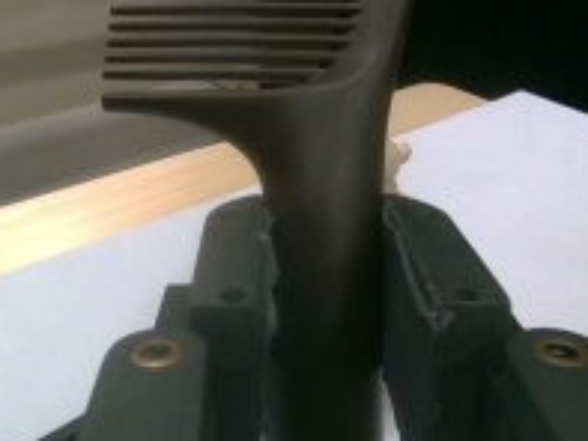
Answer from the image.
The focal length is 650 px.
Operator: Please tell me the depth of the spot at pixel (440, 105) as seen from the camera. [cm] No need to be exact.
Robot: 63
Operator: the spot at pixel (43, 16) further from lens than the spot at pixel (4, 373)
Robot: yes
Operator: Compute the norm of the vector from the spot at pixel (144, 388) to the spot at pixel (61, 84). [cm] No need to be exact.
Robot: 152
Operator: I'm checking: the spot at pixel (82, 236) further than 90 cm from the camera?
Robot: no
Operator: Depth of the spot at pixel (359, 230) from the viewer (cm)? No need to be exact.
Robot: 9
